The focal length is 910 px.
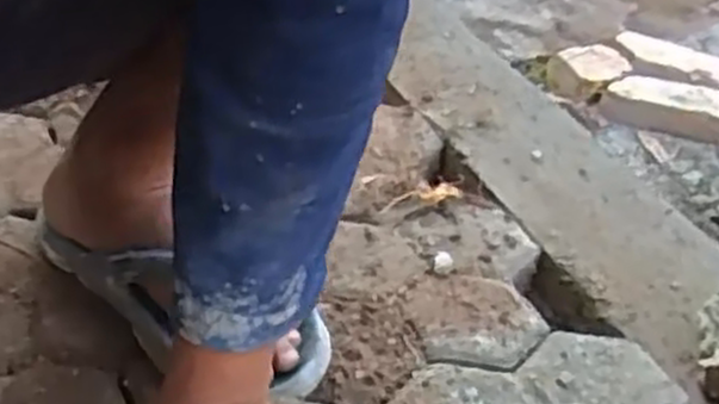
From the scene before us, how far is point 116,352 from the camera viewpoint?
1.934ft

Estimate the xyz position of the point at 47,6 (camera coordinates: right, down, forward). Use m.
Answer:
(-0.155, -0.097, 0.445)

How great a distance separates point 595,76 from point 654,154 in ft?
0.56

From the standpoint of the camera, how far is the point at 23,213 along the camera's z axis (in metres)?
0.72

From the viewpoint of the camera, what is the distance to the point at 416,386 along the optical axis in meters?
0.59

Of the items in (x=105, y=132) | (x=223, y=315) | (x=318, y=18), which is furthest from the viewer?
(x=105, y=132)

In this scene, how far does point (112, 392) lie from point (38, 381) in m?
0.05

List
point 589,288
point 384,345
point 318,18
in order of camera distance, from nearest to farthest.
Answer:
point 318,18, point 384,345, point 589,288

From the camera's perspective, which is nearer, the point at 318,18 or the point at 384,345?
the point at 318,18

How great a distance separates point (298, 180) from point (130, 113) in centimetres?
21.1

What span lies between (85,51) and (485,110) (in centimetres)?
53.0

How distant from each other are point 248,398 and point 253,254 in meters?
0.08

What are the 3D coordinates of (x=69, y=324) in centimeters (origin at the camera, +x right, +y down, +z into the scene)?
(-20.1, 8.5, 60.7)

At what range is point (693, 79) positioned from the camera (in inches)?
61.09

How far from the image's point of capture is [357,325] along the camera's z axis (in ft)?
2.08

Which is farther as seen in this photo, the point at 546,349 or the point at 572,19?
the point at 572,19

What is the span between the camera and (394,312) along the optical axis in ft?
2.14

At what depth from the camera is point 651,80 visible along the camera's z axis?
153.6 centimetres

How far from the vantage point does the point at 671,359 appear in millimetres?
655

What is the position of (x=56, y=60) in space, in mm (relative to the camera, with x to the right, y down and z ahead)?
(-163, -76, 480)

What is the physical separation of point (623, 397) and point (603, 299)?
0.11 meters

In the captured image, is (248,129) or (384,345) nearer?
(248,129)

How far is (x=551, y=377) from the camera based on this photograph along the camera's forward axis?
61.4 centimetres
